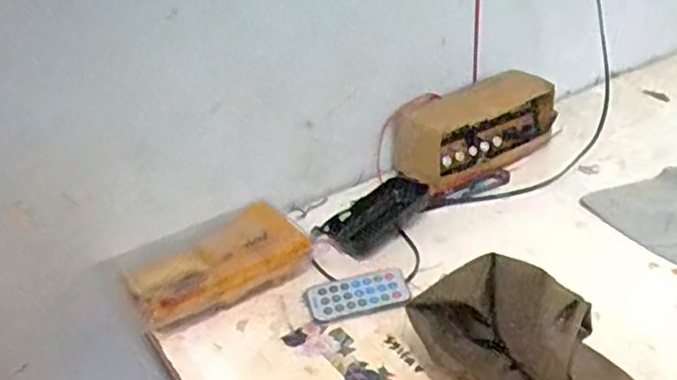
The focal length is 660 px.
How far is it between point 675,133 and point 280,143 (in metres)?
0.464

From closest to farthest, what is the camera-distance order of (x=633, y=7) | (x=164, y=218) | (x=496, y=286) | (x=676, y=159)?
(x=496, y=286), (x=164, y=218), (x=676, y=159), (x=633, y=7)

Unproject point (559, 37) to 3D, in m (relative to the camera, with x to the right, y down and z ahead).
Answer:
(0.272, -0.187, 0.809)

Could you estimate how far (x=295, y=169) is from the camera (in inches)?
26.14

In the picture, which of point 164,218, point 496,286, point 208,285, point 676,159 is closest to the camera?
point 496,286

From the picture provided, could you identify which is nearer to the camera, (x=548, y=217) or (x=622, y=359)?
(x=622, y=359)

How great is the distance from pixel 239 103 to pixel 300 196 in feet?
0.455

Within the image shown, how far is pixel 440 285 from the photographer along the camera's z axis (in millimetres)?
473

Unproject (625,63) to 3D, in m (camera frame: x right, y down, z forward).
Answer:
(0.393, -0.173, 0.901)

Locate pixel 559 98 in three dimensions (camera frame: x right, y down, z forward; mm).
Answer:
(285, -118, 849)

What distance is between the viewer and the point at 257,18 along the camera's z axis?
564 millimetres

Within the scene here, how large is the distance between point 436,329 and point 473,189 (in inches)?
9.56

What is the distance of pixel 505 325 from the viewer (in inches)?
18.34

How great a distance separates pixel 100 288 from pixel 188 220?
10.1cm

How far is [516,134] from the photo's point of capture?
28.20 inches

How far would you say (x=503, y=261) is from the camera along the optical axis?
465 millimetres

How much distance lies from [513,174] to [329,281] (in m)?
0.248

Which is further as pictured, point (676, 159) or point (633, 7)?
point (633, 7)

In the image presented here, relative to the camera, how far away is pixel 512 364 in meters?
0.466

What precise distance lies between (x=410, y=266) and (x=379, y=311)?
0.059m

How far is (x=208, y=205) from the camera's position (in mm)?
643

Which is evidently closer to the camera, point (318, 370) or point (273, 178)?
point (318, 370)

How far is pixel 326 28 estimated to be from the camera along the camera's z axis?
629 mm
